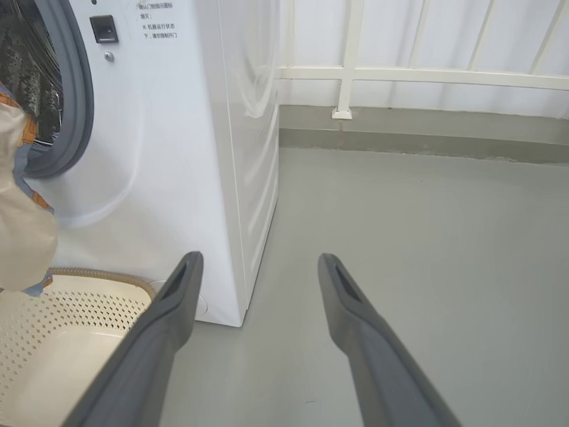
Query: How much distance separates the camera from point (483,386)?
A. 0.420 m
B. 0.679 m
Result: A
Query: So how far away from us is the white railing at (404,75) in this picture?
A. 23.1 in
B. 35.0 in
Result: B
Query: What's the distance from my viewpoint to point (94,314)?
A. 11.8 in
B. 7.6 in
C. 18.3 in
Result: C
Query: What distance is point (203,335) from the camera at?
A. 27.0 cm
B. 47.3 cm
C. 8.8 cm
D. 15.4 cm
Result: B
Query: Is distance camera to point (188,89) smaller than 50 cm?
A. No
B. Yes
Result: B
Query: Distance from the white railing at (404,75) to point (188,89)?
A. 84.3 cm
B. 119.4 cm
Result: A
